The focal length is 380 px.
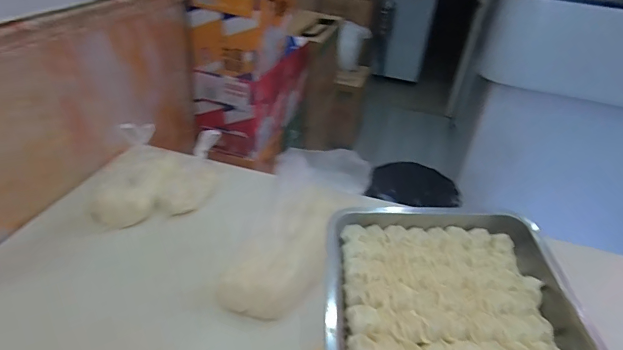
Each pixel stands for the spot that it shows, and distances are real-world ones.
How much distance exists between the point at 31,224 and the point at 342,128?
5.601 feet

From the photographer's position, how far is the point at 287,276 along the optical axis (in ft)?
2.087

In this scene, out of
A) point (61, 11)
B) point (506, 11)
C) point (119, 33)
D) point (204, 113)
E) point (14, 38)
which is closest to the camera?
point (14, 38)

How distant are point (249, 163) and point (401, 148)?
1364 millimetres

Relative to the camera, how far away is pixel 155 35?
103.1 cm

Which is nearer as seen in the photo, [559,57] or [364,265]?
[364,265]

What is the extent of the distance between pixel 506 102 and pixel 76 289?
1.940 m

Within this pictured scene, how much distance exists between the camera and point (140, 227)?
76.4 cm

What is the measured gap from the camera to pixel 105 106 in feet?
2.934

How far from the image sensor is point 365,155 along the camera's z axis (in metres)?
2.403

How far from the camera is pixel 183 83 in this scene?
3.932ft

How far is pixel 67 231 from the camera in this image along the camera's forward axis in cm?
73.8

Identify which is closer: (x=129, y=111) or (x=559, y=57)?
(x=129, y=111)

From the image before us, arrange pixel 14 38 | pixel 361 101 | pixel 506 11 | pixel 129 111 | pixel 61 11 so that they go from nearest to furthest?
1. pixel 14 38
2. pixel 61 11
3. pixel 129 111
4. pixel 506 11
5. pixel 361 101

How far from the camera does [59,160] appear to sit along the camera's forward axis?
80.3 centimetres

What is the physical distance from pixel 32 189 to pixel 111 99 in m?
0.272

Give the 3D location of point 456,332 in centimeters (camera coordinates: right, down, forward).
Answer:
(17.1, 18.6, 45.3)

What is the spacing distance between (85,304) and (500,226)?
0.676 metres

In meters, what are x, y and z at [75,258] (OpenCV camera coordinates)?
(-0.434, 0.154, 0.703)

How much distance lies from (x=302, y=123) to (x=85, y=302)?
1319 mm

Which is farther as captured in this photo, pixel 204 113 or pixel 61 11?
pixel 204 113

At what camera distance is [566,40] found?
157.0cm

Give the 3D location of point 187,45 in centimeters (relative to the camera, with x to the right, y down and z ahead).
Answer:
(-37.5, -39.0, 115.7)
